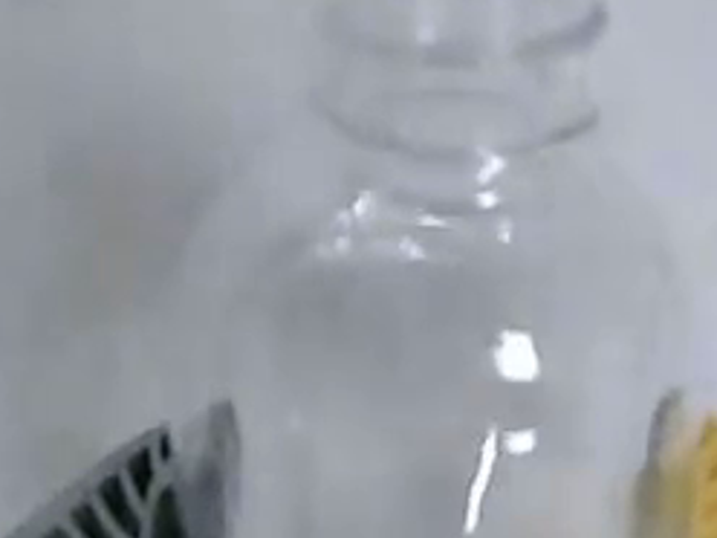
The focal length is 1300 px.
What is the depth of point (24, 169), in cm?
14.4
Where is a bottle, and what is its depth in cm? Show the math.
Pixel: (432, 328)
Edge pixels: (241, 420), (646, 420)
Span in the image = 646 − 241 = 405 px
Real span ≈ 4.4 cm
Depth = focal length × real span / span in the image = 1300 × 4.4 / 405 = 14.1 cm
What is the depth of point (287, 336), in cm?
14.3
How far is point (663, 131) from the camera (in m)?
0.138
